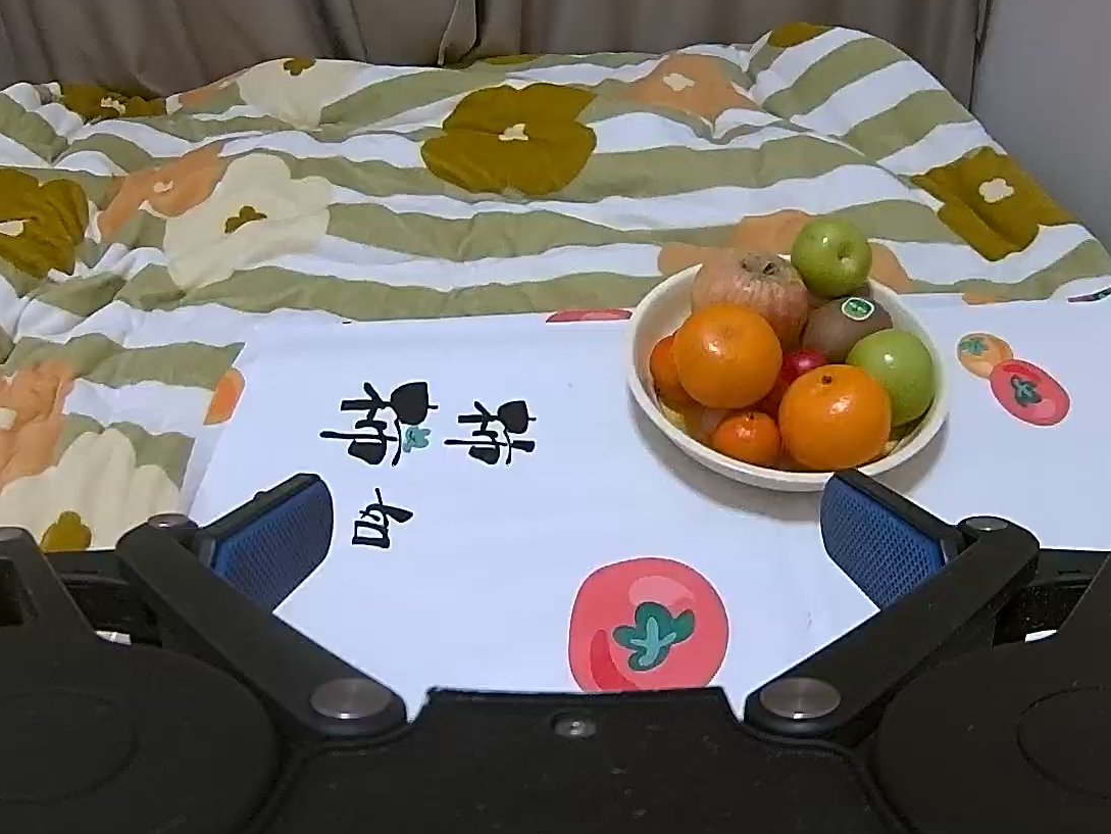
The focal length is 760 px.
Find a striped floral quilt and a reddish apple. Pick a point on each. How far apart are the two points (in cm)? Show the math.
Striped floral quilt: at (382, 190), depth ≈ 101.0 cm
Reddish apple: at (751, 284), depth ≈ 43.5 cm
Offset in the image plane ≈ 39.5 cm
Depth offset = 101.0 - 43.5 = 57.5 cm
Total distance = √(offset in the image plane² + depth offset²) = √(39.5² + 57.5²) = 69.8 cm
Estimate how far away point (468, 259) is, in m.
0.912
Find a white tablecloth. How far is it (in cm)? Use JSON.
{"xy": [484, 517], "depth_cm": 39.3}
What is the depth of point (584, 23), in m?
1.399
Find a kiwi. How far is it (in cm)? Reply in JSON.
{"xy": [845, 324], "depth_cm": 44.0}
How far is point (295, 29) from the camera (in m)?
1.333
